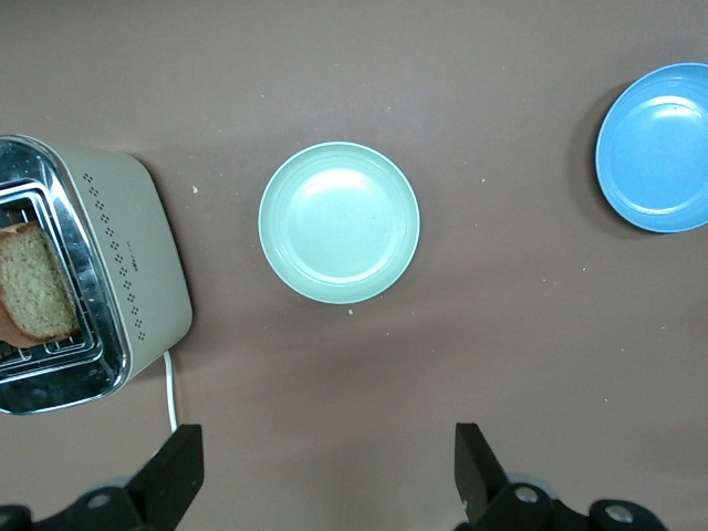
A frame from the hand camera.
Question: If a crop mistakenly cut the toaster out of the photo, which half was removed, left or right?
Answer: Left.

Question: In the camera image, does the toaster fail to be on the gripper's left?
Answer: No.

